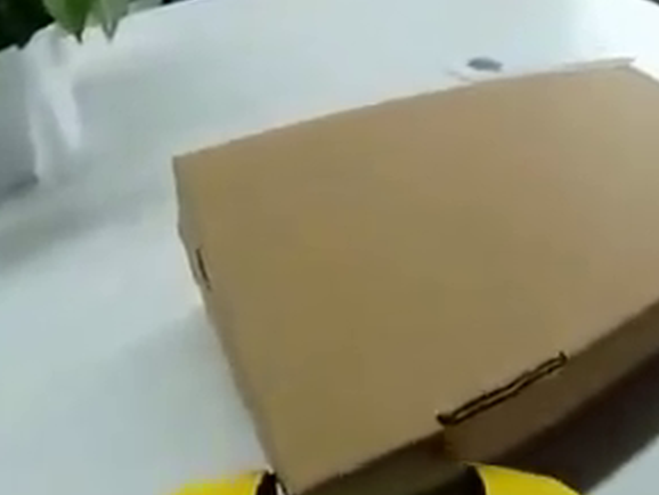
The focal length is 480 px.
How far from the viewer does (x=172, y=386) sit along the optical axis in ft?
0.741

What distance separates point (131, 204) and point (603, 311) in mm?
318

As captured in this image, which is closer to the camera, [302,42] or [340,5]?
[302,42]

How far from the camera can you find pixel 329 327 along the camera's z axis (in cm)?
13.2

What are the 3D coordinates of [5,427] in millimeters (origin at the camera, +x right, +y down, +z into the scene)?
(-179, 96, 208)

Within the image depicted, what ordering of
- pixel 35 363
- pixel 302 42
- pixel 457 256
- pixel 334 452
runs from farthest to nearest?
1. pixel 302 42
2. pixel 35 363
3. pixel 457 256
4. pixel 334 452

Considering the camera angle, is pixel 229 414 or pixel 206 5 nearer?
pixel 229 414

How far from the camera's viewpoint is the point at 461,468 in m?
0.127

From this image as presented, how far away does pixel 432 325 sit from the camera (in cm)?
13.0

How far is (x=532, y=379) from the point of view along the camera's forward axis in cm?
11.5

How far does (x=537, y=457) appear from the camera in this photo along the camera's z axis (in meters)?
0.183

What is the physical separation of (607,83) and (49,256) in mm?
386

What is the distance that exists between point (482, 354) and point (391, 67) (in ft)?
1.406

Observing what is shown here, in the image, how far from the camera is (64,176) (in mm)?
383

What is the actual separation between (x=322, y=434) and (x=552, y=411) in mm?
78

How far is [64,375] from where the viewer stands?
23.3 centimetres

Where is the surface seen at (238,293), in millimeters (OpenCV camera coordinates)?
(-27, 13, 143)

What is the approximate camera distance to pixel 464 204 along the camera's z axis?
16.8 cm

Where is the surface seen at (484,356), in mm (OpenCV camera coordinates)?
(41, 29, 120)

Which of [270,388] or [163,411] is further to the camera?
[163,411]

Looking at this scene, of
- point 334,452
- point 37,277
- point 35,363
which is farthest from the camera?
point 37,277

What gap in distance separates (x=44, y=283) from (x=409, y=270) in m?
0.259

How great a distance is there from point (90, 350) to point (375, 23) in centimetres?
54.6
